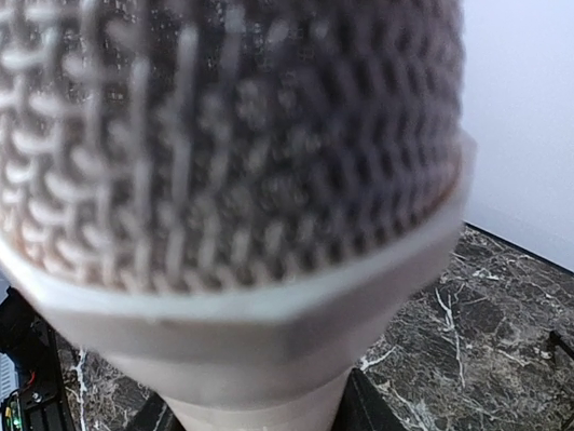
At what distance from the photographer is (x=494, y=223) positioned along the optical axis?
0.605m

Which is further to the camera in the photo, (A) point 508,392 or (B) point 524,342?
(B) point 524,342

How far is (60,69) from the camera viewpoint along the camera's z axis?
0.122 ft

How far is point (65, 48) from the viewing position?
0.119 feet

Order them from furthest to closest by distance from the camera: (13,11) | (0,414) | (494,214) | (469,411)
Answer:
1. (494,214)
2. (0,414)
3. (469,411)
4. (13,11)

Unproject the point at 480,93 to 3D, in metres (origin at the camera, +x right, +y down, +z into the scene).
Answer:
(0.320, -0.194, 0.527)

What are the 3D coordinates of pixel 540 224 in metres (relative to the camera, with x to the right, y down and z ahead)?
(0.427, 0.019, 0.525)

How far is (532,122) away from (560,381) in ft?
1.209

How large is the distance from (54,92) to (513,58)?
1.951 feet

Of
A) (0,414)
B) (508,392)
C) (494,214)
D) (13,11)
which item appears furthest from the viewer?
(494,214)

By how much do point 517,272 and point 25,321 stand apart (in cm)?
74.9

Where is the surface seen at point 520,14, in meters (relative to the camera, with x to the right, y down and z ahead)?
(0.342, -0.281, 0.405)

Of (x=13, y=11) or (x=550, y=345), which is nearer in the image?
(x=13, y=11)

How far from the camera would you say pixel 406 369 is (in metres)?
0.416

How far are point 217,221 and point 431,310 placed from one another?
0.509 m

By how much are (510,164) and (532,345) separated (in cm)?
29.1

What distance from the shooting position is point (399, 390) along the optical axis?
15.52 inches

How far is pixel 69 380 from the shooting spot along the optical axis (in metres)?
0.447

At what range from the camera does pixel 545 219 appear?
1.687ft

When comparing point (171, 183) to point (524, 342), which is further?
point (524, 342)

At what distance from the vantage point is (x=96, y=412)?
0.252 feet

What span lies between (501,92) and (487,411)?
451 mm

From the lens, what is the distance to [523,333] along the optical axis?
416mm
